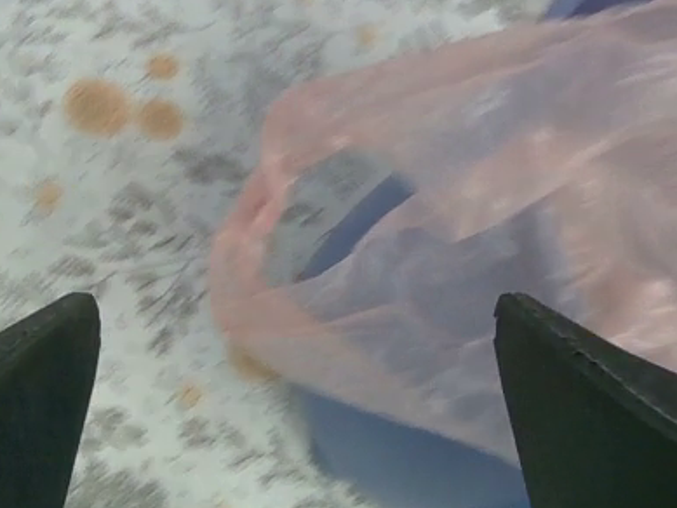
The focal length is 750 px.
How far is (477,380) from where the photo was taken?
0.218 meters

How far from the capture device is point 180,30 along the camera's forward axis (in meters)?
0.499

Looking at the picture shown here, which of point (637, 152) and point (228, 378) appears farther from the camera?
point (228, 378)

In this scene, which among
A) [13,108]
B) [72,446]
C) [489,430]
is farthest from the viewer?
[13,108]

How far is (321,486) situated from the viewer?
45.2cm

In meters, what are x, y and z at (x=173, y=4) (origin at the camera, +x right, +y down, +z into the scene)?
(-0.114, -0.172, 0.503)

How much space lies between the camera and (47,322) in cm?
12.3

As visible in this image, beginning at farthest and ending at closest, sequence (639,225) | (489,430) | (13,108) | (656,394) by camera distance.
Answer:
(13,108)
(639,225)
(489,430)
(656,394)

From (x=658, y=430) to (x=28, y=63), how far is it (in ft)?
1.467

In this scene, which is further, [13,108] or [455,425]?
[13,108]

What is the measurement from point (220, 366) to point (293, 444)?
0.210 feet

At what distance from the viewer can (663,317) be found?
8.01 inches

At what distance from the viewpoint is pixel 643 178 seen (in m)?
0.248

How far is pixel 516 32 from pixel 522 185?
0.159 feet

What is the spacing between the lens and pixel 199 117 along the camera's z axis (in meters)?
0.486

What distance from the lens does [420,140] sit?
20.3cm

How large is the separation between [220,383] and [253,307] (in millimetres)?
224

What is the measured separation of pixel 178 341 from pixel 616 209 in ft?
0.921

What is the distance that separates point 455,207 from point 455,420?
64 millimetres

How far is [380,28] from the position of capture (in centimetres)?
57.7

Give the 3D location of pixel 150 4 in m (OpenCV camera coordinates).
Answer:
(-0.128, -0.170, 0.495)

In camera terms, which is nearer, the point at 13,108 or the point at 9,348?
the point at 9,348

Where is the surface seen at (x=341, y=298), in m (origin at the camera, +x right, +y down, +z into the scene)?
(0.001, 0.013, 0.223)
